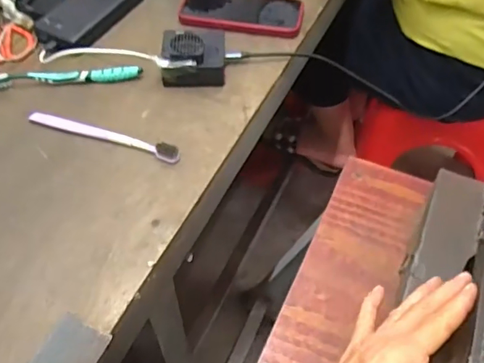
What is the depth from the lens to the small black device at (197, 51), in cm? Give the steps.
Opposite edges: (160, 55), (224, 55)
True span across the line of sight ≈ 7.8 cm
Apparent span = 224 - 160 = 64 px
Focal length ≈ 500 px
Distance = focal length · true span / apparent span = 500 · 7.8 / 64 = 60.9 cm
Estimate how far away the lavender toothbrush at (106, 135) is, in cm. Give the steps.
Opposite edges: (32, 112), (180, 156)
True span across the line of sight ≈ 17.0 cm
Apparent span = √((180 - 32)² + (156 - 112)²) = 154 px
Distance = focal length · true span / apparent span = 500 · 17.0 / 154 = 55.2 cm
